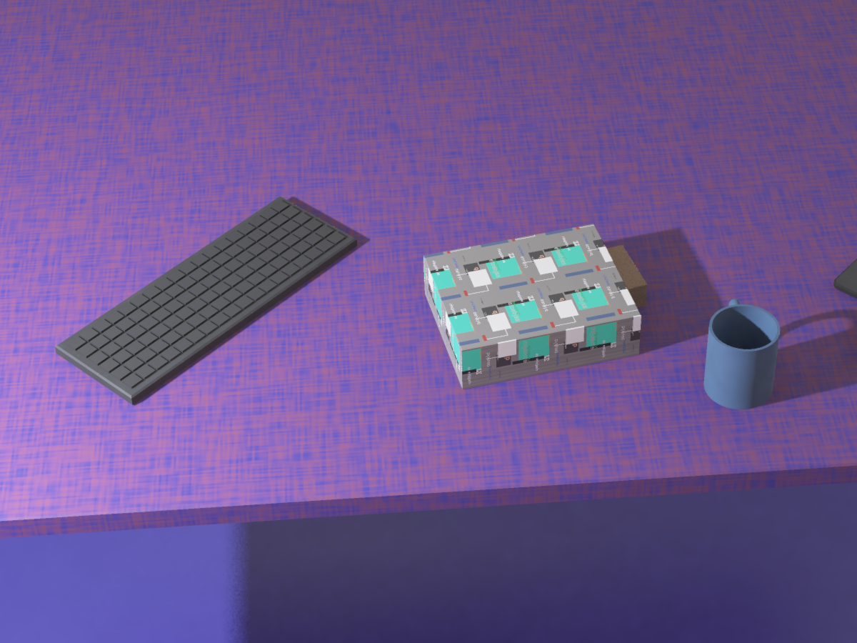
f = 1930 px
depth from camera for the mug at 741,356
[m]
2.03 meters
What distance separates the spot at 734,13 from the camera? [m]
2.67 meters
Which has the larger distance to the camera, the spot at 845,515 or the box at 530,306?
The spot at 845,515
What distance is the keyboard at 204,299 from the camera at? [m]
2.22 meters
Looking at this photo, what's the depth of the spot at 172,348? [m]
2.16 meters
